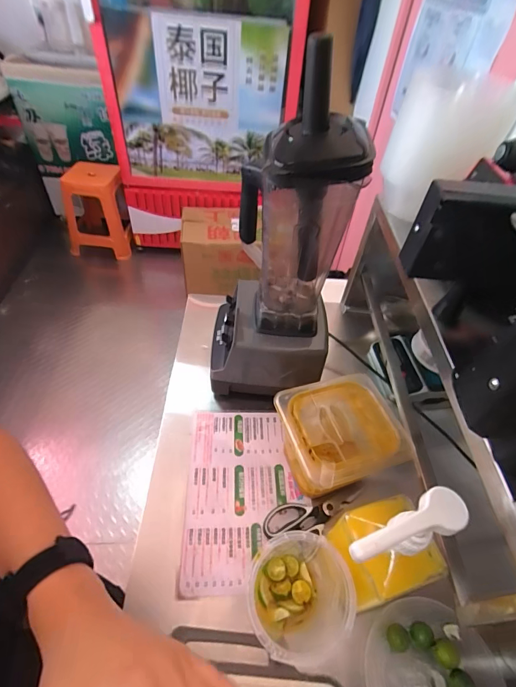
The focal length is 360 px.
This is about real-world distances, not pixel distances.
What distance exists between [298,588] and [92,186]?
6.962ft

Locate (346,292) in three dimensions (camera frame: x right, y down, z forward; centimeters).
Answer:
(22.3, -12.8, 90.6)

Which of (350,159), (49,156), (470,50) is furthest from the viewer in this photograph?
(49,156)

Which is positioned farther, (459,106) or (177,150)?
(177,150)

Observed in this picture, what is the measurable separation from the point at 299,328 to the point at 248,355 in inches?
8.00

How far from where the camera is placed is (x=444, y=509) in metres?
0.335

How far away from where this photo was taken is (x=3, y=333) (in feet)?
6.023

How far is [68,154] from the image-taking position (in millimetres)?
2109

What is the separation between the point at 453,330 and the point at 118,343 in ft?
5.477

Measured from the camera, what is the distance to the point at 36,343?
5.971ft

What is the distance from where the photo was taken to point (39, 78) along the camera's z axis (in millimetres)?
1831

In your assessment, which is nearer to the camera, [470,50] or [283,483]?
[283,483]

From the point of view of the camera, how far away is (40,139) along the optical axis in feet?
6.565

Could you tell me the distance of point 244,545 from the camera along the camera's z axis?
55.2 cm

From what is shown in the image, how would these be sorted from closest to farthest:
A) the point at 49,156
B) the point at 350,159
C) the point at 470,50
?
the point at 350,159 < the point at 470,50 < the point at 49,156

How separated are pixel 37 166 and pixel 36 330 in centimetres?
101.1

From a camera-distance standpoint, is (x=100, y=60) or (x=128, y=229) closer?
(x=100, y=60)

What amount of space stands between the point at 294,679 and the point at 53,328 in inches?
73.95

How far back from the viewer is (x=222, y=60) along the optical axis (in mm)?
1572

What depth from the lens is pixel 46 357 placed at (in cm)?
177.1

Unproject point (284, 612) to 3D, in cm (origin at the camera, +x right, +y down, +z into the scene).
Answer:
(3.5, 36.4, 48.4)

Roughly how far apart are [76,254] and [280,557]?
223.1 cm

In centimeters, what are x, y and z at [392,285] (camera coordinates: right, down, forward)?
(32.1, -14.0, 85.8)
